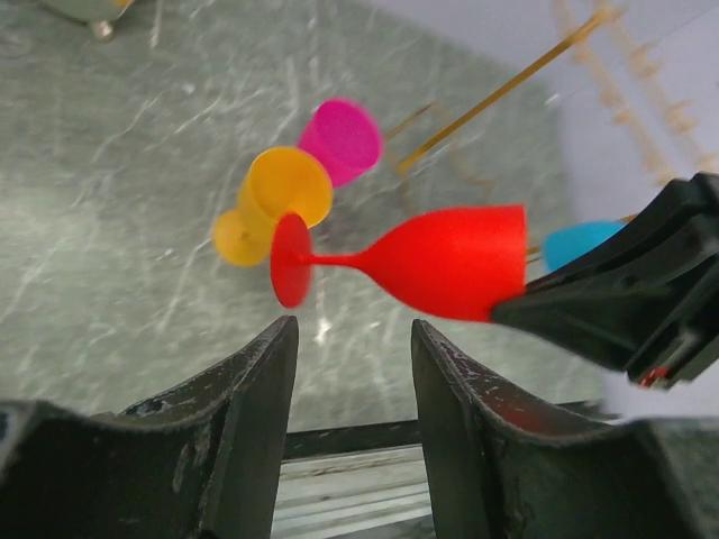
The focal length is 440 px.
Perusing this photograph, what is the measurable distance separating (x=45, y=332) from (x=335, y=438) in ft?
1.134

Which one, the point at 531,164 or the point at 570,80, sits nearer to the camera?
the point at 531,164

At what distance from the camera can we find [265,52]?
636 millimetres

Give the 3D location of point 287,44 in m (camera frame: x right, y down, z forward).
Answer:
(-0.107, -0.344, 0.660)

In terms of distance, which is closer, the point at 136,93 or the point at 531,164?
the point at 136,93

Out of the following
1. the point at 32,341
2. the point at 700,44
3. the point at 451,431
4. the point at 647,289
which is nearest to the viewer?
the point at 451,431

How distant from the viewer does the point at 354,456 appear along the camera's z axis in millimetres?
562

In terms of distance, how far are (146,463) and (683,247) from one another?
22.3cm

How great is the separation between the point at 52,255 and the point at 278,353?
0.441 meters

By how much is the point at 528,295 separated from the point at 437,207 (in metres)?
0.498

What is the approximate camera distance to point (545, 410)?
0.075m

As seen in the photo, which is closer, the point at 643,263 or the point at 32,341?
the point at 643,263

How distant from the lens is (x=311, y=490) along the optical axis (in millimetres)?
522

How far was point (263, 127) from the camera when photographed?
0.606 metres

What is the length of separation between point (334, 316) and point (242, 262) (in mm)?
141

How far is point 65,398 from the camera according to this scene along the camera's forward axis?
0.424m

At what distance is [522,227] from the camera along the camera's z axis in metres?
0.265

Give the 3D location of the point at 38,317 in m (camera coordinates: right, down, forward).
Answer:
(-0.314, 0.044, 0.428)

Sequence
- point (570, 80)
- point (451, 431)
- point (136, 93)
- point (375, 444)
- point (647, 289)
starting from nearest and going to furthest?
point (451, 431), point (647, 289), point (136, 93), point (375, 444), point (570, 80)

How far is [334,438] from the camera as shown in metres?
0.563

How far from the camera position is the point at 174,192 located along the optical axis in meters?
0.523

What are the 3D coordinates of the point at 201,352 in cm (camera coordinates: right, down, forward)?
(-17.7, 9.0, 49.7)

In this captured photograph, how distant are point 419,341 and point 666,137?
3.077 ft
